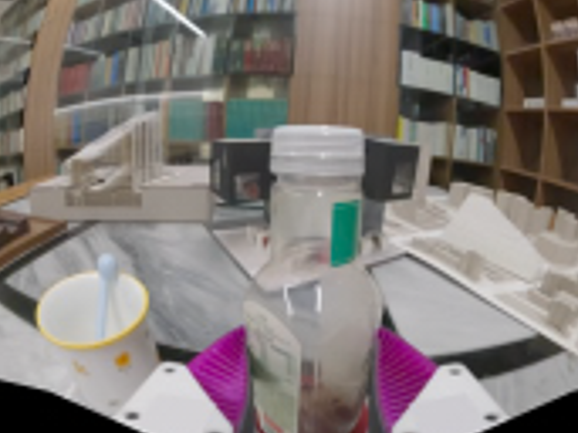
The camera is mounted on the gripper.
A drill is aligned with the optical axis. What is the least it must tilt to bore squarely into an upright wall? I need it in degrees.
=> 17°
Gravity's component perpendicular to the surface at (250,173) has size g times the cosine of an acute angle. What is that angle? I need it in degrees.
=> 88°
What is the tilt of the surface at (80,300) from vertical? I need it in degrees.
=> 37°
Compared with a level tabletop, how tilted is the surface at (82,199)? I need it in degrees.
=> 89°
